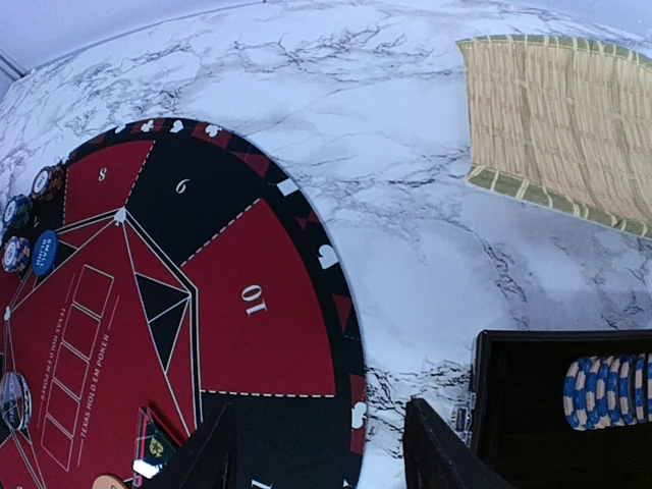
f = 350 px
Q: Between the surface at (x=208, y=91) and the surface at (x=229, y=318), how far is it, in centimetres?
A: 21.2
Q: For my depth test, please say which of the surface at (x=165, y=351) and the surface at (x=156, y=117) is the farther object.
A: surface at (x=156, y=117)
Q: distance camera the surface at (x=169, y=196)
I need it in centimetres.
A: 26.4
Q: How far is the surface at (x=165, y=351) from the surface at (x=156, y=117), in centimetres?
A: 22.3
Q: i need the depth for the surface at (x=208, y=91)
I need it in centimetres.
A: 29.9
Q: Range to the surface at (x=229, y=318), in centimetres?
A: 21.8
